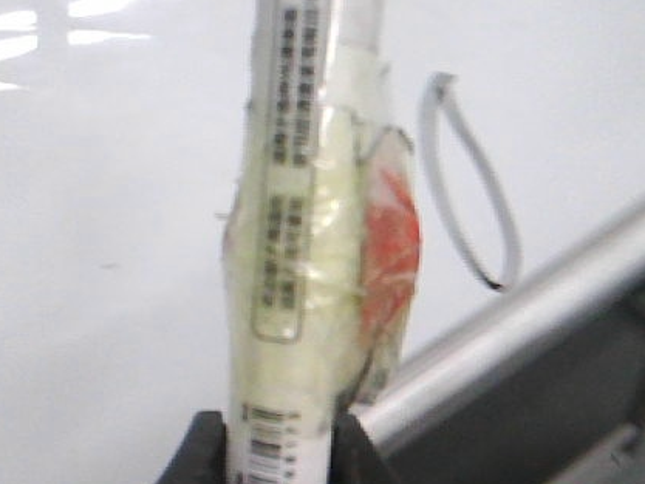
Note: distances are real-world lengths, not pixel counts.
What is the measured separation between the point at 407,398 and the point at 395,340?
0.165 metres

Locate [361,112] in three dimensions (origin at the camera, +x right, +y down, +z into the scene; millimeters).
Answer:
(4, -14, 81)

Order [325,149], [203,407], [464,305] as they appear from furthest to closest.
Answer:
[464,305], [203,407], [325,149]

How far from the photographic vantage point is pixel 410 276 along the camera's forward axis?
0.306 feet

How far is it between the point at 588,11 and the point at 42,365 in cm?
20.7

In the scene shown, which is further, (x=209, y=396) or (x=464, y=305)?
(x=464, y=305)

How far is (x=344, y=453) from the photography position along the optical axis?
3.82 inches

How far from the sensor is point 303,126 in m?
0.078

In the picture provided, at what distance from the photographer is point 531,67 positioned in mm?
257

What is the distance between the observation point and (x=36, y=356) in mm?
199

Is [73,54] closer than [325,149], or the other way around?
[325,149]

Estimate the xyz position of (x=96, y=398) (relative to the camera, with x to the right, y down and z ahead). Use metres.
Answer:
(-0.063, 0.043, 0.209)

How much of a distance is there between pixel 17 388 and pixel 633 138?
22.4 cm

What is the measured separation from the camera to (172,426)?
22.0 cm

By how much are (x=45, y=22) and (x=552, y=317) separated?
18.8 cm

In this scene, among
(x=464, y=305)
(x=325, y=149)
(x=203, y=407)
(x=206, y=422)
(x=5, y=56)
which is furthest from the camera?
(x=464, y=305)

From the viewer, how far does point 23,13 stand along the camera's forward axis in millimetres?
186

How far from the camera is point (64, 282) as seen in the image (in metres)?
0.200

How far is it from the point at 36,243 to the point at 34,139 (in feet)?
0.088

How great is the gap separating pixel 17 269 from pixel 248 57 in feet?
0.280

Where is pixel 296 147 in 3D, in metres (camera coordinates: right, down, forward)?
(-0.003, -0.010, 0.079)

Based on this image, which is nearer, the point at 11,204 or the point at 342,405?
the point at 342,405

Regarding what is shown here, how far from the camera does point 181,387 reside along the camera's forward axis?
22.0 centimetres
